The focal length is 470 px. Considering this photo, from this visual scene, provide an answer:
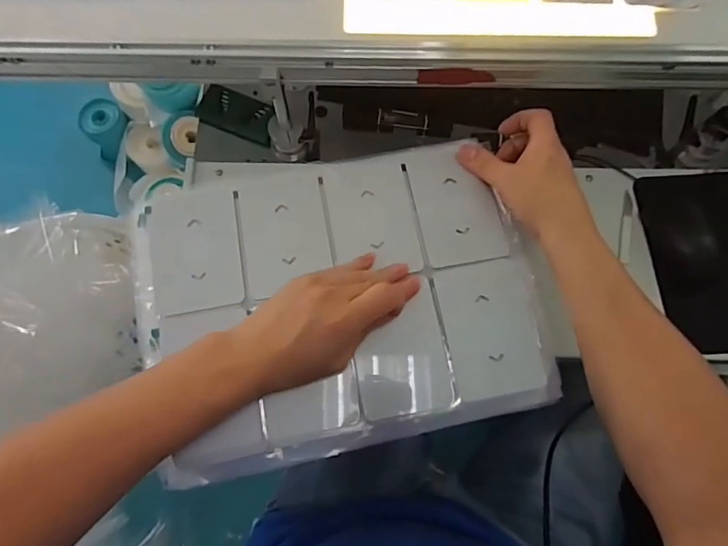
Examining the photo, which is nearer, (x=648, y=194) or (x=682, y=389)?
(x=682, y=389)

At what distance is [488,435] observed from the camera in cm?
66.6

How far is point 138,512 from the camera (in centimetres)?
95.2

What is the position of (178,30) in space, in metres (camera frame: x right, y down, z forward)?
(-0.182, -0.238, 0.457)

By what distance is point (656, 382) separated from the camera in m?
0.34

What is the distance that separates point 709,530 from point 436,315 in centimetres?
23.6

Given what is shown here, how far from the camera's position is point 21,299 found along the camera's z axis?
60.3 cm

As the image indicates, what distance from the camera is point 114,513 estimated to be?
89.5 centimetres

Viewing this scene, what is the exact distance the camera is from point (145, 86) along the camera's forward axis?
3.627 feet

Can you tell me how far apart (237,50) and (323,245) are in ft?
0.70

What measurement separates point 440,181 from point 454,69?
0.12m

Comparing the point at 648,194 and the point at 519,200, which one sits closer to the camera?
the point at 519,200

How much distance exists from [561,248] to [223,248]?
0.30 meters

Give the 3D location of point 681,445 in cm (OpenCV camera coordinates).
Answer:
(22.4, 12.1, 32.8)

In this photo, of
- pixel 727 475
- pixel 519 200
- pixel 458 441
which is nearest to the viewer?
pixel 727 475

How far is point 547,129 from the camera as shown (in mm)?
440

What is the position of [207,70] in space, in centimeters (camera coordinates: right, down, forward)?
(-15.3, -19.9, 45.7)

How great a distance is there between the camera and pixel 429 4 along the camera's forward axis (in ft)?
1.50

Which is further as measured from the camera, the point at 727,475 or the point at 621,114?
the point at 621,114

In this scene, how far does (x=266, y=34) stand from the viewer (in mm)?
458

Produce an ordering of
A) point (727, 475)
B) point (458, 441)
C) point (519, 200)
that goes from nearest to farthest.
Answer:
point (727, 475)
point (519, 200)
point (458, 441)

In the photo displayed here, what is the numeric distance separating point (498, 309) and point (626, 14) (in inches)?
12.51

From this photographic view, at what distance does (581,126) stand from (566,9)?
0.545 feet
